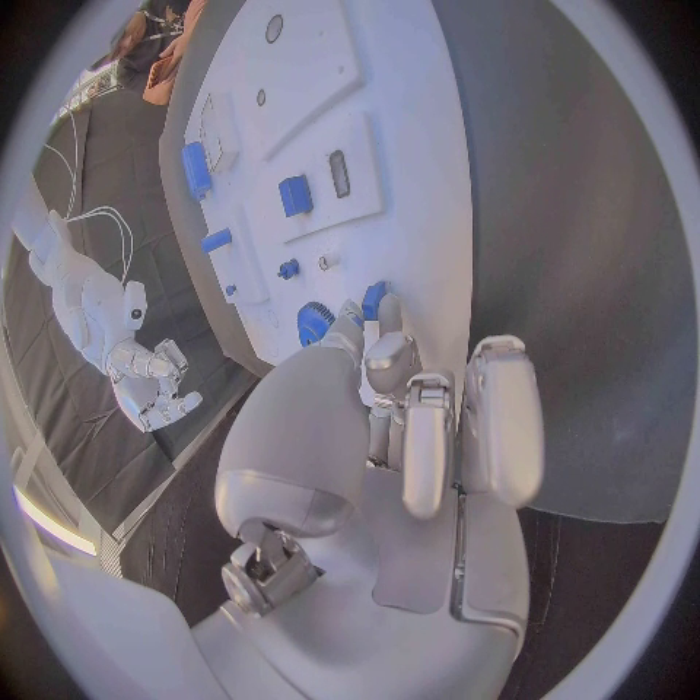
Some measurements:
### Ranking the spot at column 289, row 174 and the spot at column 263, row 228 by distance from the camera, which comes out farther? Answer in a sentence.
The spot at column 263, row 228 is farther.

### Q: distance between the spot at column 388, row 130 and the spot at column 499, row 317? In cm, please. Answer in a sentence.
It comes to 10.8 cm.

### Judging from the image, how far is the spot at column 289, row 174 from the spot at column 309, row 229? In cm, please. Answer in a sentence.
That's roughly 4.1 cm.

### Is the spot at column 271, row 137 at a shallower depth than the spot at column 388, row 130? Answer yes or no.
no

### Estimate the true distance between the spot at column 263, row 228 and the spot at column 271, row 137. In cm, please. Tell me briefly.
7.8 cm or so.

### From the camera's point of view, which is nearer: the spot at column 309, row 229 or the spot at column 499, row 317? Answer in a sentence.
The spot at column 499, row 317 is closer to the camera.

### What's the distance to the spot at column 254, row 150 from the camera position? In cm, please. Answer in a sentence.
The camera is 13.6 cm from the spot at column 254, row 150.

